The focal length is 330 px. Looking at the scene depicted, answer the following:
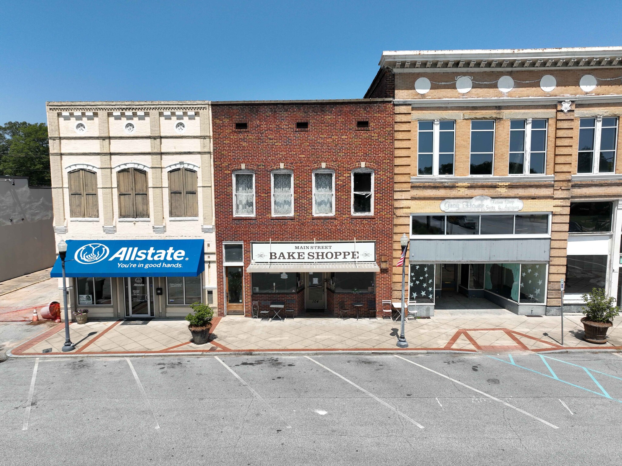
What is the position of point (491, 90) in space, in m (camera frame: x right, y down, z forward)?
(8.22, -6.46, 15.20)

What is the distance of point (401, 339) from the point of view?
12.6 meters

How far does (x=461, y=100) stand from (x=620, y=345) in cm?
1151

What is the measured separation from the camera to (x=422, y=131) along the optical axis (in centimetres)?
1541

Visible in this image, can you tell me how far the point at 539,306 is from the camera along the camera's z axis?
633 inches

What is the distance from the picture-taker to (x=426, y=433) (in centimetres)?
750

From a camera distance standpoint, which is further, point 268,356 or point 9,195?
point 9,195

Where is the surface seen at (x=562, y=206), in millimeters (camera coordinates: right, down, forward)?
(11706, -1249, 15523)

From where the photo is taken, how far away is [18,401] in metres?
8.99

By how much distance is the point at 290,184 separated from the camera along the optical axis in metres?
15.7

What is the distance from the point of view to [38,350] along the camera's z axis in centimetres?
1243

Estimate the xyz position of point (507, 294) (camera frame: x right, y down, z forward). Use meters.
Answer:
(10.09, 3.15, 17.11)

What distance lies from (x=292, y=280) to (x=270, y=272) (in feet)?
3.58

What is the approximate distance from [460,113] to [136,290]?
17.2 metres

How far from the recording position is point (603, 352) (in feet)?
39.7

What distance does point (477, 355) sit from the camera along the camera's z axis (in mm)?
11953

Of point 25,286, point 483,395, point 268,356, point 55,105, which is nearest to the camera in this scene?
point 483,395

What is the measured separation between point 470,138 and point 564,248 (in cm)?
689

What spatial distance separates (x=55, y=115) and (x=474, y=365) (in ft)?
65.0

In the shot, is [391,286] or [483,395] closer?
[483,395]

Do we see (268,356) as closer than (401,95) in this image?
Yes

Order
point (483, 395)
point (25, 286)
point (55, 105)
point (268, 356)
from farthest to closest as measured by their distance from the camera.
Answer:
point (25, 286), point (55, 105), point (268, 356), point (483, 395)

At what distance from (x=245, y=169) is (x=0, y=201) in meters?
20.7
